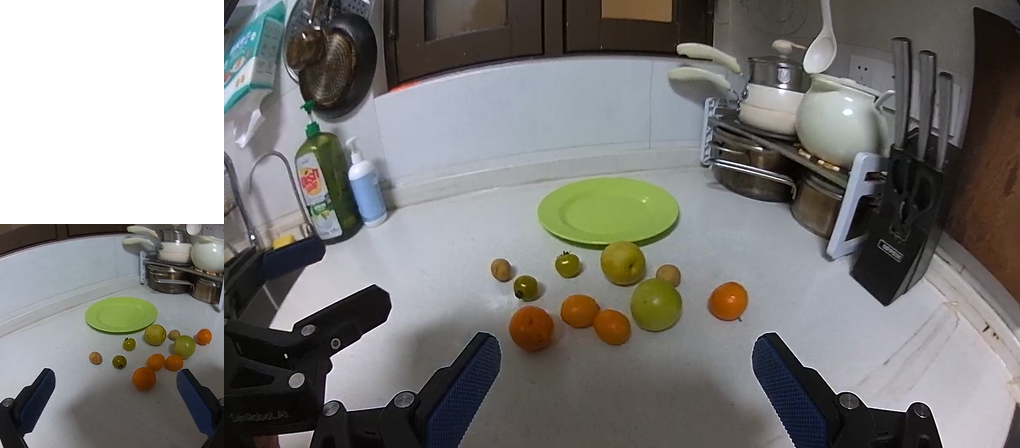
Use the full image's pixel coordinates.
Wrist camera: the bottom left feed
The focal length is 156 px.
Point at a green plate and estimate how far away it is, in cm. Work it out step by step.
Position in the image: (121, 314)
Endpoints: (84, 314), (157, 316)
Span in pixels = √((157 − 84)² + (316 − 314)²) = 73 px
True span ≈ 22.2 cm
Depth = focal length × true span / span in pixels = 156 × 22.2 / 73 = 47.4 cm
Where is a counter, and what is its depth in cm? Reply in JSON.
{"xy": [41, 357], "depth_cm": 35.2}
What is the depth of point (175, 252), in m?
0.548
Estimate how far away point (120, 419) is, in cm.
21.9
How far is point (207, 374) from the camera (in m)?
0.272
